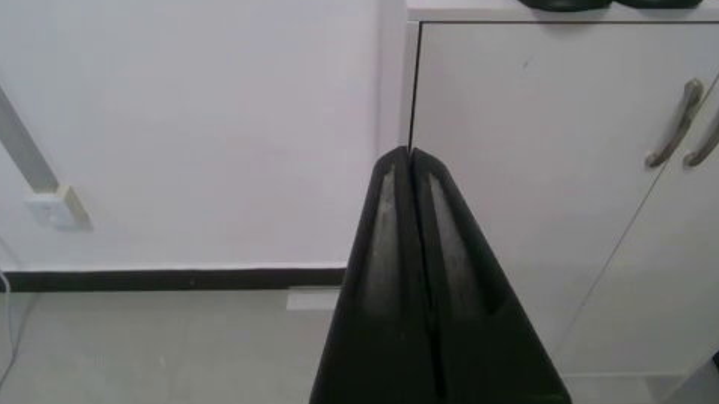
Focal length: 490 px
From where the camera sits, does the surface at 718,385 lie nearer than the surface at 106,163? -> no
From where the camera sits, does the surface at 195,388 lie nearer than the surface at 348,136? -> no
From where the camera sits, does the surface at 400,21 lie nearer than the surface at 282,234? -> yes
